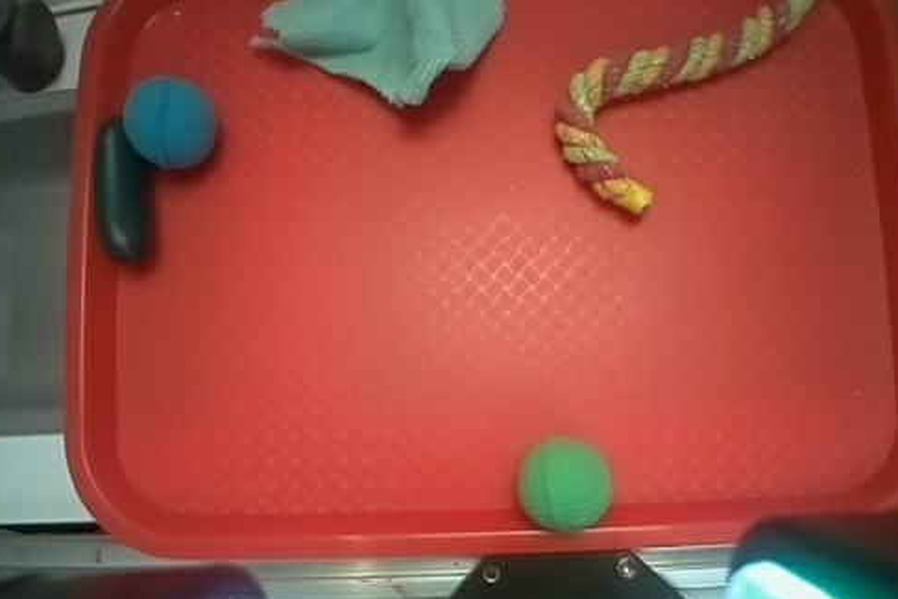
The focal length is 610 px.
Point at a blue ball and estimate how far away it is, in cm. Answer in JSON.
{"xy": [167, 111], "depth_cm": 25.3}
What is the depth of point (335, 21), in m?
0.270
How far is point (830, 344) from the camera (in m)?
0.286
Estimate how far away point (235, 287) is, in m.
0.284
